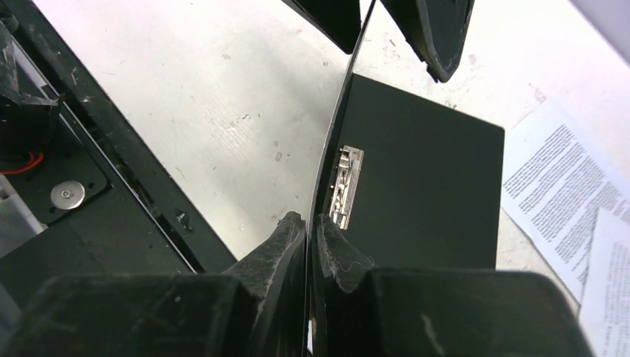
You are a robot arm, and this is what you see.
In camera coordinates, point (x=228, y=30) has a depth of 0.409 m.
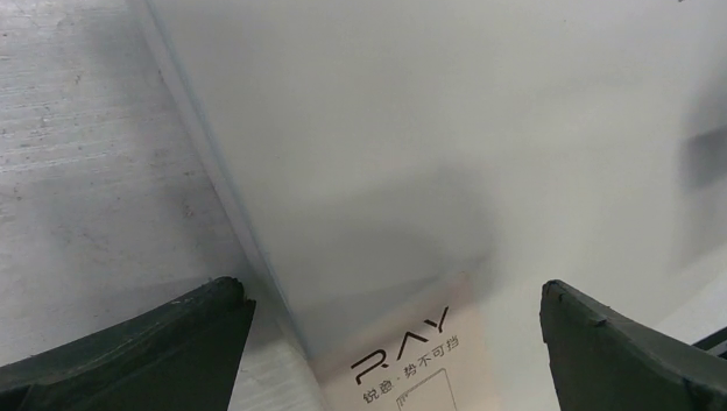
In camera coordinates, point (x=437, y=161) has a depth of 0.152 m.
